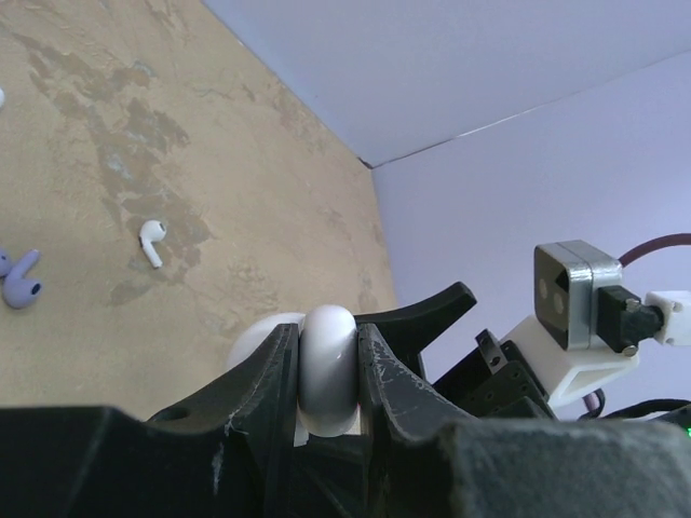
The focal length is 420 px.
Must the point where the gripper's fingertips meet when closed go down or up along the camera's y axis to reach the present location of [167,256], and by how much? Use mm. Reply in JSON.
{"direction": "up", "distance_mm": 29}

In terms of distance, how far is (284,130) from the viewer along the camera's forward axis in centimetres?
54.5

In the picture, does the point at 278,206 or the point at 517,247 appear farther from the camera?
the point at 517,247

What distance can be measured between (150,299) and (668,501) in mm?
299

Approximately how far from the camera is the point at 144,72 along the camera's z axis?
0.33 metres

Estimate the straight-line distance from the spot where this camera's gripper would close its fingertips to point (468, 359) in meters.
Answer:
0.12

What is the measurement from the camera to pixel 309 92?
2.110ft

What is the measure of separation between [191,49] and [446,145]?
0.57m

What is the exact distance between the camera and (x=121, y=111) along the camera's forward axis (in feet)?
0.99

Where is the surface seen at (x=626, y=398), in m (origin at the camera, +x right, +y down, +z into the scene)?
(0.422, 0.208, 0.635)

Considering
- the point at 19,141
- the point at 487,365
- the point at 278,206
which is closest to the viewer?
the point at 487,365

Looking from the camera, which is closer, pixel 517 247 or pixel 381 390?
pixel 381 390

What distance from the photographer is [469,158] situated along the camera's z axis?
0.82 metres

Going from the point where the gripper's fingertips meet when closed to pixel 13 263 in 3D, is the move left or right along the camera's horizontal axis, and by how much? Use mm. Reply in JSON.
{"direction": "left", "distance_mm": 164}

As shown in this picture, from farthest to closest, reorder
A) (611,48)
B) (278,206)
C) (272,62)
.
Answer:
(611,48), (272,62), (278,206)

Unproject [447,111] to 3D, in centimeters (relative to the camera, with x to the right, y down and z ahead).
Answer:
(17.6, -27.5, 76.2)

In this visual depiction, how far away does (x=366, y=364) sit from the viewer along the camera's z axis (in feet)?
0.34

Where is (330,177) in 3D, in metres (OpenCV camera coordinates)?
(-0.031, -0.132, 0.654)

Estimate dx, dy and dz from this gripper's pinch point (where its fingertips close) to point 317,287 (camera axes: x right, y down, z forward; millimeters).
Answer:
(-32, 5, 364)

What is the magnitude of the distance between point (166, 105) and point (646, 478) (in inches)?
15.49

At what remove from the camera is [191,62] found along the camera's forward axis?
0.40 metres

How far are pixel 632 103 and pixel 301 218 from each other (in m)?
0.63

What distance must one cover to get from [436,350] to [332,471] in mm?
640

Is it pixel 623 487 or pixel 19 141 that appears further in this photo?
pixel 19 141

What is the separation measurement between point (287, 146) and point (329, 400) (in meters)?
0.46

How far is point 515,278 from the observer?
739mm

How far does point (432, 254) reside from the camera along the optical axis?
810 millimetres
